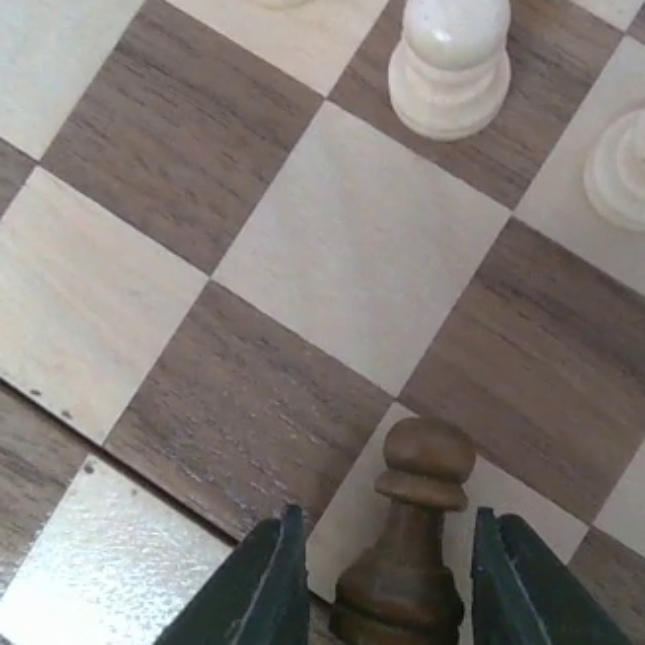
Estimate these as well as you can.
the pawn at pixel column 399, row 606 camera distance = 9.0 cm.
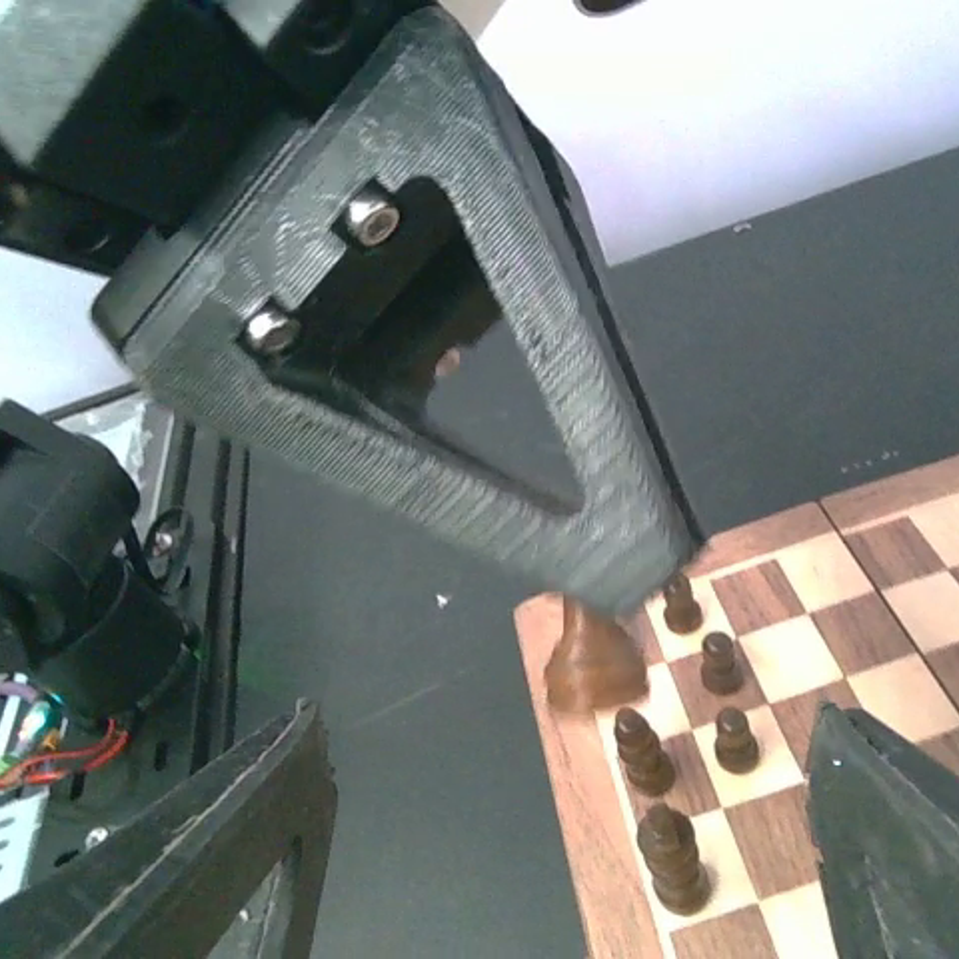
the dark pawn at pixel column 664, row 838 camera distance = 21.3 cm.
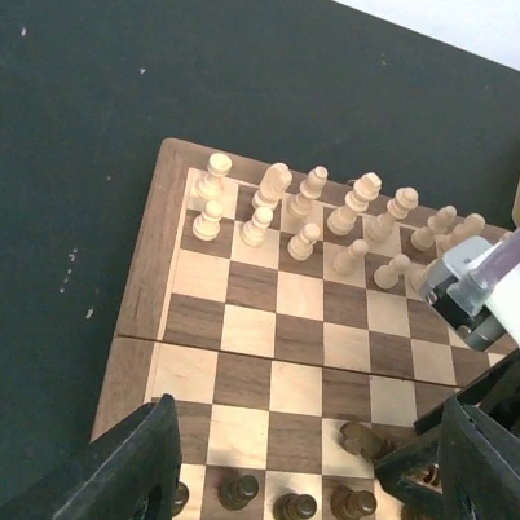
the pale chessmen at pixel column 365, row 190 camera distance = 31.5 cm.
